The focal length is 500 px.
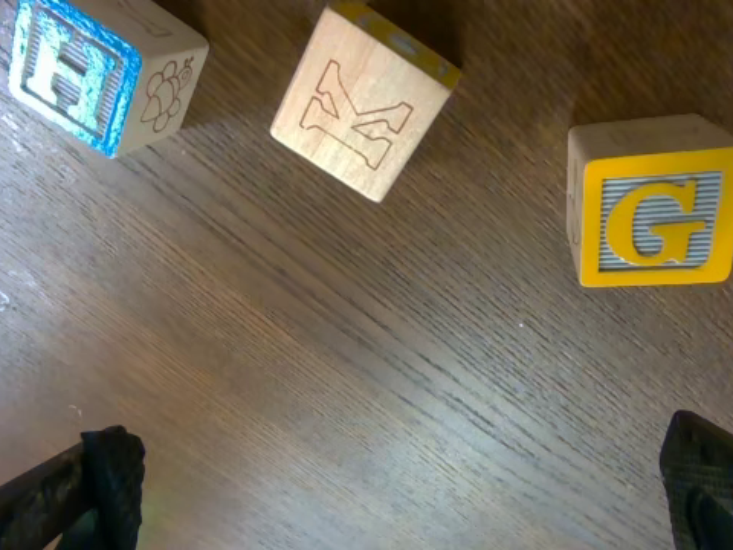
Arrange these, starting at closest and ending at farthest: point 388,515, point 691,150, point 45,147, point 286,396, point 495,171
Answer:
point 691,150 → point 495,171 → point 45,147 → point 286,396 → point 388,515

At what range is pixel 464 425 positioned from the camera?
182mm

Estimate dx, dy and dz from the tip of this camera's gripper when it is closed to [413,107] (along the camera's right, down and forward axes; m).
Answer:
(0.007, -0.069, 0.009)

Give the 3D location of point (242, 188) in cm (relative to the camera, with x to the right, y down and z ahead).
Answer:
(-3.9, -2.7, 15.6)

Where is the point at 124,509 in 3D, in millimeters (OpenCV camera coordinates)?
(-40, 39, 84)

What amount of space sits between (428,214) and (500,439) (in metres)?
0.09

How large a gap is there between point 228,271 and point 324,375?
52 millimetres

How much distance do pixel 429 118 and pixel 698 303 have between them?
9.8cm

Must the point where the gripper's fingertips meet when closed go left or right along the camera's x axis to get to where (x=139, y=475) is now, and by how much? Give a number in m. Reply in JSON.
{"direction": "left", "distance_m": 0.044}

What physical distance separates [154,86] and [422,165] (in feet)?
0.23

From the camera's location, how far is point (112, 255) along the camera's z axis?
0.18 m

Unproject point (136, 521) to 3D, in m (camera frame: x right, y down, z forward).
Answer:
(-0.041, 0.044, 0.089)

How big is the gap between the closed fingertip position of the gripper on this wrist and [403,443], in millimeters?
105

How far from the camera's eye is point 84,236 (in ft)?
0.59

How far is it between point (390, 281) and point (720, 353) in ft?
0.34

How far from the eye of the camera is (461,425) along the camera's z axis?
0.18 m

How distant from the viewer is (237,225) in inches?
6.42

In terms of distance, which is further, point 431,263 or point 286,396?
point 286,396

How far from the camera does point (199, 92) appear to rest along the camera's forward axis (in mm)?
144

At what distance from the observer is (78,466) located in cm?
7.8

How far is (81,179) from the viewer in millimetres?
169

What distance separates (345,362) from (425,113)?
0.10m

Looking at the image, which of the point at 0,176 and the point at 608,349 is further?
the point at 0,176

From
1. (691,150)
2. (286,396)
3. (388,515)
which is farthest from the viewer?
(388,515)

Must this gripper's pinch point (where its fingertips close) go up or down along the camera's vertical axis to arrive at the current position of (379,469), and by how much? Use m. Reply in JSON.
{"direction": "down", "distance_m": 0.047}

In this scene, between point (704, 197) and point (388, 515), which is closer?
point (704, 197)

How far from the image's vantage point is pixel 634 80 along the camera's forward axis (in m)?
0.12
